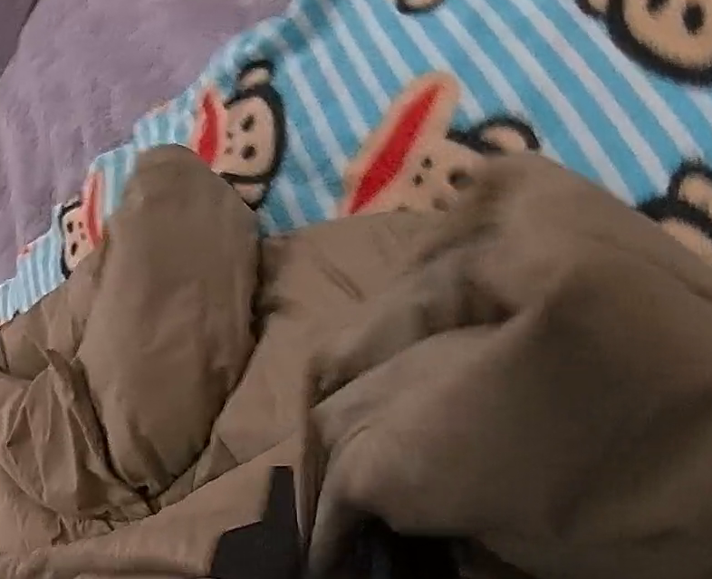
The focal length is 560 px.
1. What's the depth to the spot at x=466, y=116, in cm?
21.1 cm.
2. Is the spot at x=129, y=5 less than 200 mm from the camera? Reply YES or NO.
NO.
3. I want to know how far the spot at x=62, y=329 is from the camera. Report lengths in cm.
26.1 cm.
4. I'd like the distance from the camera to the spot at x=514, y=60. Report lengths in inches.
8.0 in.
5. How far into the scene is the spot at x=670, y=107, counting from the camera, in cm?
16.3 cm.
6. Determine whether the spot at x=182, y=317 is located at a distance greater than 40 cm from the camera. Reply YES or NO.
NO.
